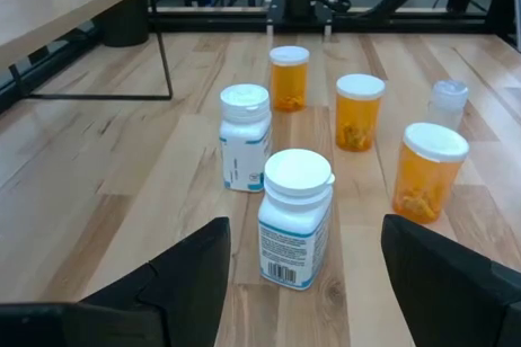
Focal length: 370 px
(1) Listing the white cap at (434, 142) and the white bottle at (294, 211) by position from left to right, someone accidentally reversed the order. Which ended up first, the white cap at (434, 142) or the white bottle at (294, 211)?
Solution: the white cap
(2) Suppose a coordinate system puts the white bottle at (294, 211) at a higher x than the white cap at (434, 142). Toward which image side, right or left, does x increase?
Solution: left
